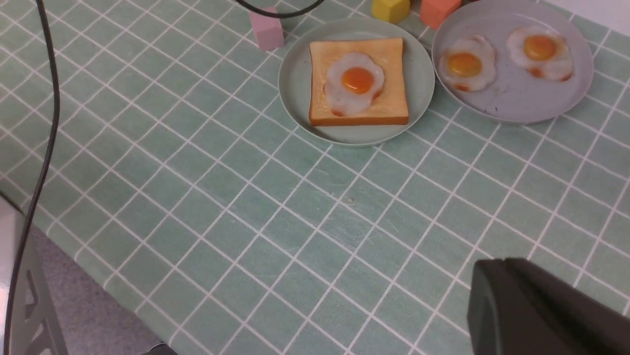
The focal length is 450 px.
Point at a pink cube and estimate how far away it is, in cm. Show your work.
Pixel: (266, 25)
Opposite edges: (254, 32), (281, 25)
Size in the image = sqrt((281 - 254)^2 + (32 - 25)^2) = 28 px
Physical size ≈ 3.5 cm
Depth = focal length * physical size / size in the image = 450 * 3.5 / 28 = 56.2 cm
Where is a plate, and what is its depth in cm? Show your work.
Pixel: (351, 28)
Opposite edges: (278, 82), (434, 82)
Size in the image = 434 - 278 = 156 px
Physical size ≈ 18.7 cm
Depth = focal length * physical size / size in the image = 450 * 18.7 / 156 = 53.9 cm
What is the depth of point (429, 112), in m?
0.533
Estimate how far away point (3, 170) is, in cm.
53.1
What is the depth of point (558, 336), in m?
0.083
